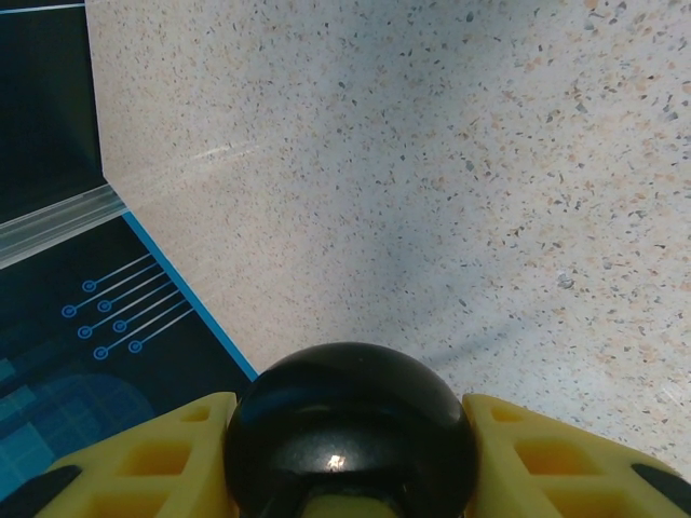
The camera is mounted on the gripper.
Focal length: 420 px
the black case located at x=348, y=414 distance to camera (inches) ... 2.9
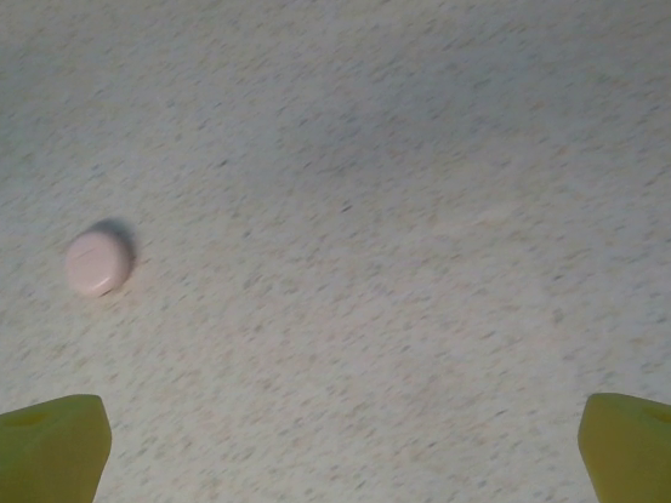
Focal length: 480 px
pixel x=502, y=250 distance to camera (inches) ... 12.1
